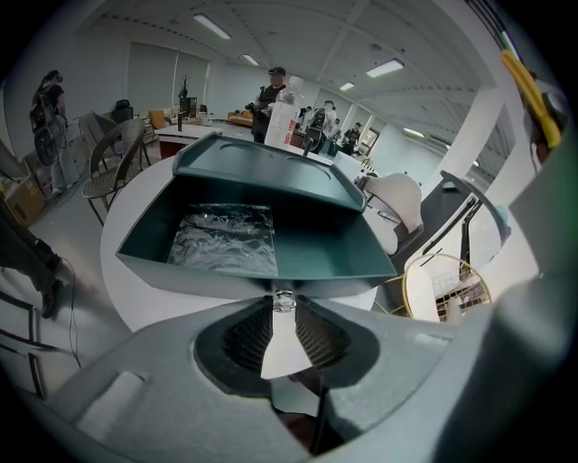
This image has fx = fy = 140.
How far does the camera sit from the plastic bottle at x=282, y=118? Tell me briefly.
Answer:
The depth is 10.2 inches.
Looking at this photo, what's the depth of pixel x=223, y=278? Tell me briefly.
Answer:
About 3.9 inches from the camera.
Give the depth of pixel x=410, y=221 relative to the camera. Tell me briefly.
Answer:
About 28.6 inches.
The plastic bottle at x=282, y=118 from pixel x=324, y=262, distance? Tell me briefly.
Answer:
Looks like 12.3 inches.
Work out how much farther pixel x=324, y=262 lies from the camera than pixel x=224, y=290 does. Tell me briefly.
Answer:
Pixel x=324, y=262 sits 2.5 inches further back.
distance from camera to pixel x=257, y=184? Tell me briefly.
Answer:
The camera is 5.6 inches from pixel x=257, y=184.
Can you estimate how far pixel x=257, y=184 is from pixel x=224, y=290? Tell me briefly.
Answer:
About 4.4 inches apart.
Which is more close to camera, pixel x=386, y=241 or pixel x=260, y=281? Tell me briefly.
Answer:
Pixel x=260, y=281, I think.
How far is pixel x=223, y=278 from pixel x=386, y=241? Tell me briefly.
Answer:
roughly 35.0 inches
